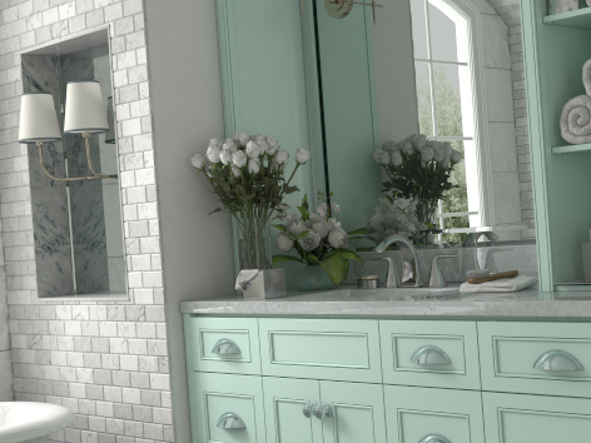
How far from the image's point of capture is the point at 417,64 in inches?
172

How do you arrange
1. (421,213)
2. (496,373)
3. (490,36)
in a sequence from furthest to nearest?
(421,213), (490,36), (496,373)

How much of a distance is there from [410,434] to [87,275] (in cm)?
205

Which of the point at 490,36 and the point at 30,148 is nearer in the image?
the point at 490,36

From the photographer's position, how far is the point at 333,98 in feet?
15.5

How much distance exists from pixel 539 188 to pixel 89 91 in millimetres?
1974

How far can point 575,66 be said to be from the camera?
11.8ft

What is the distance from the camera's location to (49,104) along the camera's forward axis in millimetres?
4831

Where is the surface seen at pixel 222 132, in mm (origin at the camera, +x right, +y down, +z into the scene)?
(-297, -366, 4570)

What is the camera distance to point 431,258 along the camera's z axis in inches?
171

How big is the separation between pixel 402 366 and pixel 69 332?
1.84 m

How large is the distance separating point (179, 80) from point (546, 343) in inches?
77.6

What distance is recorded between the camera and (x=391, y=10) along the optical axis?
4.45 meters

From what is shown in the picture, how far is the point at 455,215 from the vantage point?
14.0 feet

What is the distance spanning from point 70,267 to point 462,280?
1.89 m

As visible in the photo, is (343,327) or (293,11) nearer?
(343,327)

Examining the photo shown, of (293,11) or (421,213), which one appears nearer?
(421,213)

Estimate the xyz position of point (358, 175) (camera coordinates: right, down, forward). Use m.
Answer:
(0.27, -0.19, 4.63)

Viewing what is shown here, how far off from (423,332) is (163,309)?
1.26 m

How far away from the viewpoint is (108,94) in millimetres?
4856

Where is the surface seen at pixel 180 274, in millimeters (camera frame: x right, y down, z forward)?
(-447, 209, 4390)

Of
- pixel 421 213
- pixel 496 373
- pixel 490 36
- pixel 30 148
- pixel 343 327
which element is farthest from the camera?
pixel 30 148

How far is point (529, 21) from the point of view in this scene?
3455 millimetres
